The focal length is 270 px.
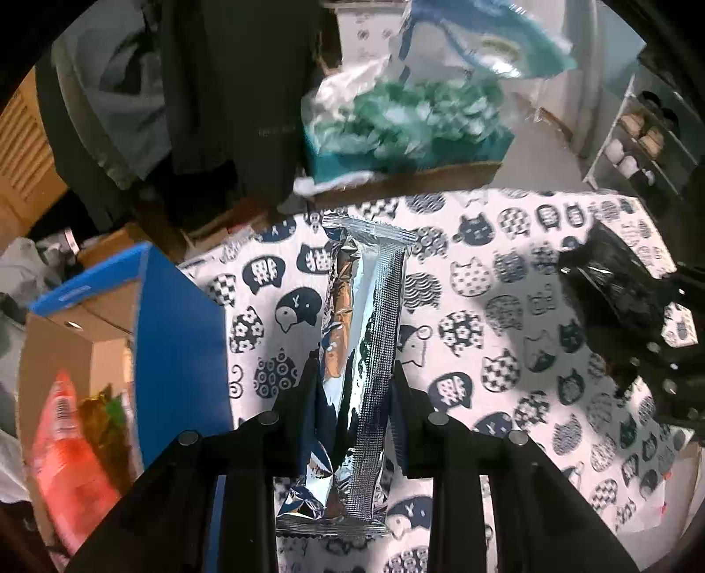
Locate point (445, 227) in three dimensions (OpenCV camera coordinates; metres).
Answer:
(0.091, -0.066, 0.241)

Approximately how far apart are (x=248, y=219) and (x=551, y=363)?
69.3cm

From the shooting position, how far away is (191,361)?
15.1cm

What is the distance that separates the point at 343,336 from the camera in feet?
0.36

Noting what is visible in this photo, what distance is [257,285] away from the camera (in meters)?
0.22

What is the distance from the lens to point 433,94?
295 millimetres

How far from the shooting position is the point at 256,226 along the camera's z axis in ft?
1.80

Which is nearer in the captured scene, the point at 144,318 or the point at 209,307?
the point at 144,318

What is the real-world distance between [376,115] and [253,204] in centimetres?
45.3

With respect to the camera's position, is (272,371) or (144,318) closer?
(144,318)

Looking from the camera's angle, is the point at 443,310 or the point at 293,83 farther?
the point at 293,83

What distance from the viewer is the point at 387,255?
0.13m

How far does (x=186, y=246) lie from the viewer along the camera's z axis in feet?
2.38

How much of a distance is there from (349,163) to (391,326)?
27.7cm

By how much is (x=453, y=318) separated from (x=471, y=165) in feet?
1.01

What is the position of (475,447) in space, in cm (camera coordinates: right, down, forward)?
(3.6, 4.3, 6.4)

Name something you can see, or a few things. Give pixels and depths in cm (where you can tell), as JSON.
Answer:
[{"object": "orange-red packet", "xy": [66, 450]}, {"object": "white shelf rack", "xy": [639, 146]}, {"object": "cat-print tablecloth", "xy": [507, 318], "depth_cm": 21.4}, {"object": "long silver foil snack bar", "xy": [361, 353], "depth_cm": 11.0}, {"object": "blue cardboard box", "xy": [176, 353], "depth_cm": 13.7}, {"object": "dark jacket", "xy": [229, 97], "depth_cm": 22.7}]

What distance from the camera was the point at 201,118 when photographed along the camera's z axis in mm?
330
